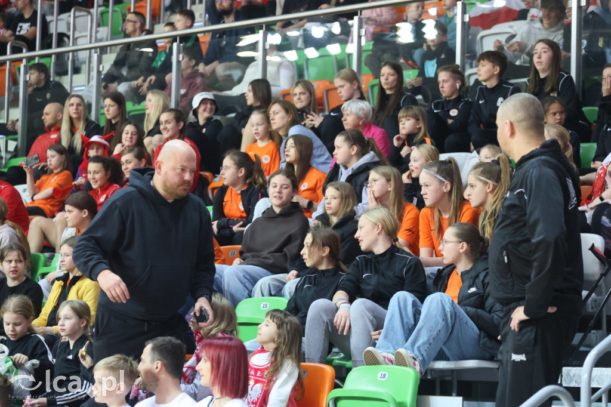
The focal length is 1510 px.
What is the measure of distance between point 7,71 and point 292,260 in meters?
8.57

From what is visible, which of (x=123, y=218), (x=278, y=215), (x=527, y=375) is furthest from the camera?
(x=278, y=215)

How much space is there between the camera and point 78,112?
17.5m

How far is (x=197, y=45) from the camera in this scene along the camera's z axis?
54.7ft

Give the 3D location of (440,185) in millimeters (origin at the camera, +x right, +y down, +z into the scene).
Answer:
(945, -124, 10622)

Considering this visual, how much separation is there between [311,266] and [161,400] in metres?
2.77

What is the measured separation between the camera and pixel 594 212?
9.97 m

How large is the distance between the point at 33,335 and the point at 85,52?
8328 millimetres

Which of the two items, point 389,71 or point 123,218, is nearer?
point 123,218

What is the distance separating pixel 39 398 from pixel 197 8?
14.2 meters

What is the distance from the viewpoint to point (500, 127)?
6.65 metres

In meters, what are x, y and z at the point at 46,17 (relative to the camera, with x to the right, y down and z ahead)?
(-4.10, -2.95, 23.99)

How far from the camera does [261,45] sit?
15934mm

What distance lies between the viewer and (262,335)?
8498 mm

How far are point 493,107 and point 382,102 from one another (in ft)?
4.87

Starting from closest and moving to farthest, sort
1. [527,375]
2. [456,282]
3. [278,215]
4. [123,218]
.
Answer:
1. [527,375]
2. [123,218]
3. [456,282]
4. [278,215]

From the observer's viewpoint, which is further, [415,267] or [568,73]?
[568,73]

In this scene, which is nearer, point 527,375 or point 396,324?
point 527,375

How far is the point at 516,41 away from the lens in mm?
13816

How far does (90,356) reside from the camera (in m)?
9.30

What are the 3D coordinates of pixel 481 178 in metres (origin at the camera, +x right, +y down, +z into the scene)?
(1.17, -0.16, 10.07)

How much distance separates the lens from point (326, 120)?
1458 cm

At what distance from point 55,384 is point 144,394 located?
1.37 meters
